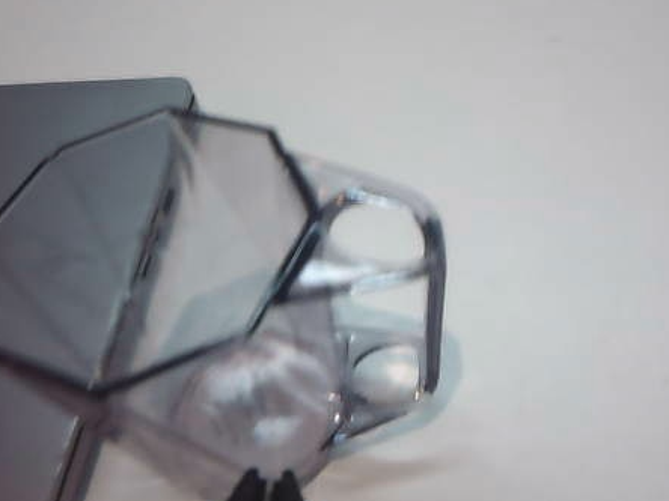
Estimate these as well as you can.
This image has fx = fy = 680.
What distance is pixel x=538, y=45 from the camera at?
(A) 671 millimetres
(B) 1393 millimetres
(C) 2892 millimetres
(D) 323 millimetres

(D) 323 millimetres

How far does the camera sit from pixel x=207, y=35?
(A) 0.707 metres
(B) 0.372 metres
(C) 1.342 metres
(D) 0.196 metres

(B) 0.372 metres

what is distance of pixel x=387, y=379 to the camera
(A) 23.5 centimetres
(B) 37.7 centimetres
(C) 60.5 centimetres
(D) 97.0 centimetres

(A) 23.5 centimetres

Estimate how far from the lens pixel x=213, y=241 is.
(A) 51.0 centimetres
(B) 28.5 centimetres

(B) 28.5 centimetres

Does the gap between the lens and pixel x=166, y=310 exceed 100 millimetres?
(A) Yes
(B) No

(A) Yes

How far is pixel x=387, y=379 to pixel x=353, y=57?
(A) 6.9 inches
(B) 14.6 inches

(A) 6.9 inches

